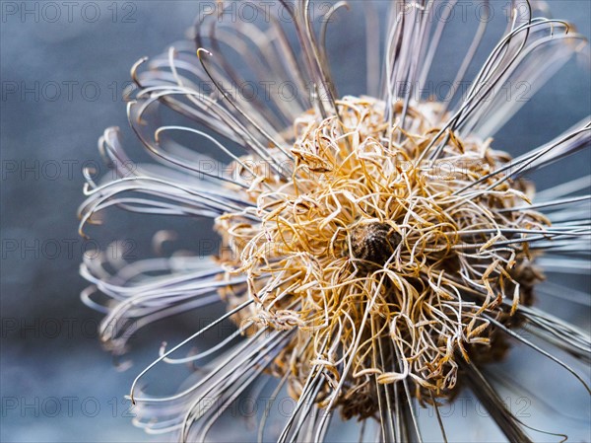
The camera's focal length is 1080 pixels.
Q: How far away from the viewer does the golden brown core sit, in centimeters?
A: 18.7 cm.
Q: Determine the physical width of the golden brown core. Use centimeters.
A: 5.5 cm.
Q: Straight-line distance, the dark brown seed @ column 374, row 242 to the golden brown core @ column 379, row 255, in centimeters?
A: 0.3 cm.
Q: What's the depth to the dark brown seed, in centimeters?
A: 18.5 cm.
